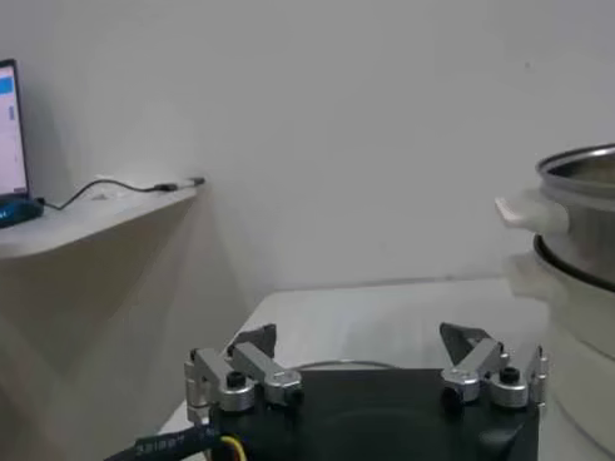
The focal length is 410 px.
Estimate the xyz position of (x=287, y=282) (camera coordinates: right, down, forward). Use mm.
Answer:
(-35, 94, 750)

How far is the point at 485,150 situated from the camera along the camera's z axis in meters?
0.614

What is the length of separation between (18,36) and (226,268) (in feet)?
1.788

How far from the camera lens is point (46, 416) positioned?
0.969 metres

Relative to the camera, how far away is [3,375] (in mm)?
964

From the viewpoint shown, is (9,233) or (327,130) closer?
(9,233)

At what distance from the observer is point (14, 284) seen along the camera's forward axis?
2.920ft

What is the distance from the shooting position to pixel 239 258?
76.0cm

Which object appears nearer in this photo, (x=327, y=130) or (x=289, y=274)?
(x=327, y=130)

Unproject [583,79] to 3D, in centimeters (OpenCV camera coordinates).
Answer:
(38.9, -21.3, 55.0)

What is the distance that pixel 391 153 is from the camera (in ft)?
2.134

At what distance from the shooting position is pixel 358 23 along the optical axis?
0.610 metres

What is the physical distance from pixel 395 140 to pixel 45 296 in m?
0.766

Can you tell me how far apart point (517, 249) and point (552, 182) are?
0.374 metres

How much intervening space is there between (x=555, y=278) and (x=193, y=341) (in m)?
0.691

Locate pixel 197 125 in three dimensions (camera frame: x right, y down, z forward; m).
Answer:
(-0.187, -0.178, 0.719)

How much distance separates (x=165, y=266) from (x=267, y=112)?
1.146ft

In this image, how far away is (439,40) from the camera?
58.9 centimetres

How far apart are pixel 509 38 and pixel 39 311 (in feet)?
3.302

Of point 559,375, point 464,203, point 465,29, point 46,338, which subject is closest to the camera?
point 559,375

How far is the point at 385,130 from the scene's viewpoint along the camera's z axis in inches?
25.36

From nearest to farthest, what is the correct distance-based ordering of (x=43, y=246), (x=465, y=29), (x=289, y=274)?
(x=43, y=246), (x=465, y=29), (x=289, y=274)
